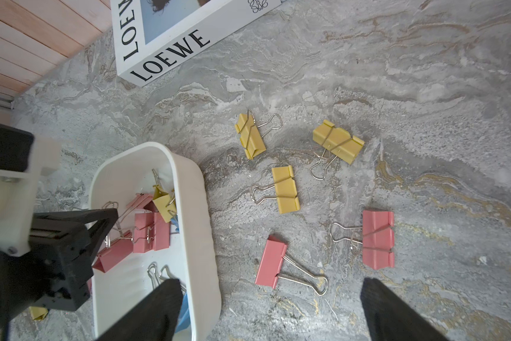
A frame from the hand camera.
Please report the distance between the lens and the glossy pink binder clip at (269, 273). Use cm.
~23.4 cm
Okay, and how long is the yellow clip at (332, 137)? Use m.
~0.051 m
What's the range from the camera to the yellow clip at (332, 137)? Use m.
~0.215 m
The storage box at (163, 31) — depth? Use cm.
~29.1 cm
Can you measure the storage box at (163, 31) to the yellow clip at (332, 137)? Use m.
~0.286 m
